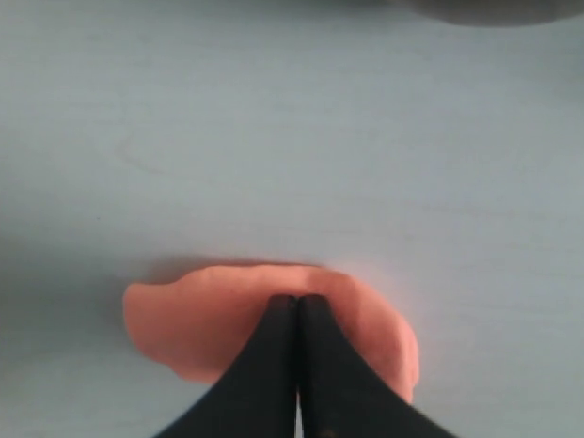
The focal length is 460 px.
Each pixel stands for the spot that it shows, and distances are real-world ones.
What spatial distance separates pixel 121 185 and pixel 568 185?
97 millimetres

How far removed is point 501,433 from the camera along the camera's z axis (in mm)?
119

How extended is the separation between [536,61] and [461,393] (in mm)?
78

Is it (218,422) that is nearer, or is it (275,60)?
(218,422)

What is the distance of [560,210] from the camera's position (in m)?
0.10

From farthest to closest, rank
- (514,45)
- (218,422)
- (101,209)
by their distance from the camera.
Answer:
1. (101,209)
2. (514,45)
3. (218,422)

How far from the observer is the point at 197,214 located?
108mm

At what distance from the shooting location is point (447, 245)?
4.09 inches

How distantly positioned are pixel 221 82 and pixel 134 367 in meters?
0.08

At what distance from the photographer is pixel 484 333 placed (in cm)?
11.0

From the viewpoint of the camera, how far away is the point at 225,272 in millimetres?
107

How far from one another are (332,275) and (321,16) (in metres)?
0.06

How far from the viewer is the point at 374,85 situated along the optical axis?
0.09 metres

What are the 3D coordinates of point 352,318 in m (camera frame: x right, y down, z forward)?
(0.014, 0.023, 0.107)

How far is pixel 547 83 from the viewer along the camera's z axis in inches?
3.56

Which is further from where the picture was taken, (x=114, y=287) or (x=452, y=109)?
(x=114, y=287)

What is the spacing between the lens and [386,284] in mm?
108

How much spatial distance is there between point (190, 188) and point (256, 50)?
0.111 ft

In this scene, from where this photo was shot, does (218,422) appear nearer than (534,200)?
Yes

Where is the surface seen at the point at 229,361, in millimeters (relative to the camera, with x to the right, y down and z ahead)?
(-15, 35, 114)

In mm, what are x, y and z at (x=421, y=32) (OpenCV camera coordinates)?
(25, -36, 90)

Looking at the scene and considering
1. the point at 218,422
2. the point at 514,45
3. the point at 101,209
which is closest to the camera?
the point at 218,422
